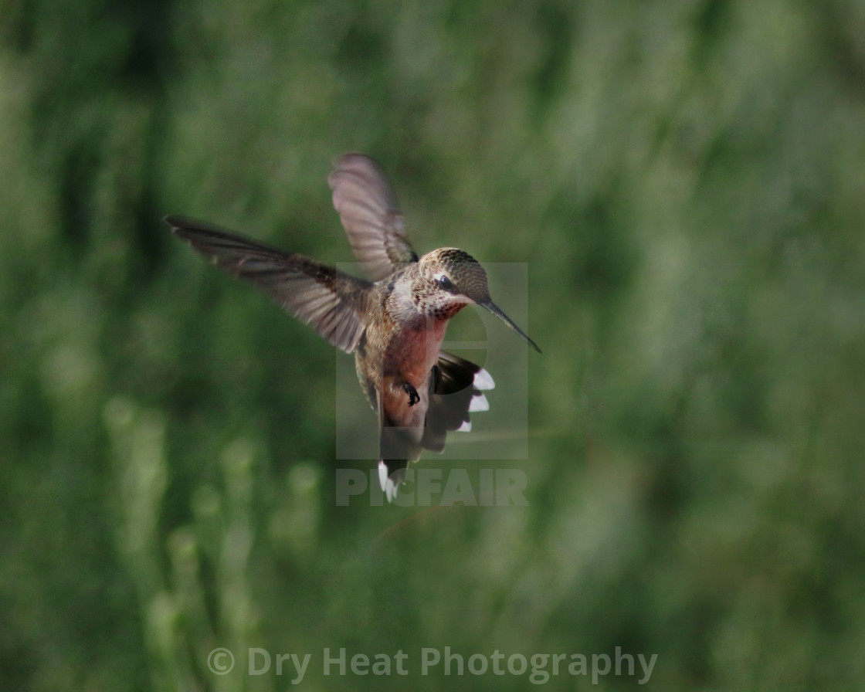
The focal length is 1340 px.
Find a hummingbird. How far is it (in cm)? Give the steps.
Pixel: (375, 311)
Edge pixels: (173, 215), (469, 428)
Size in pixels = sqrt((469 - 173)^2 + (428 - 215)^2) = 365 px
Physical size ≈ 7.6 cm
Distance from the camera = focal length * physical size / size in pixels = 1340 * 7.6 / 365 = 27.9 cm
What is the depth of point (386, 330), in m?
0.275
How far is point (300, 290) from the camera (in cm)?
26.9
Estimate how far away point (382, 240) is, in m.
0.327
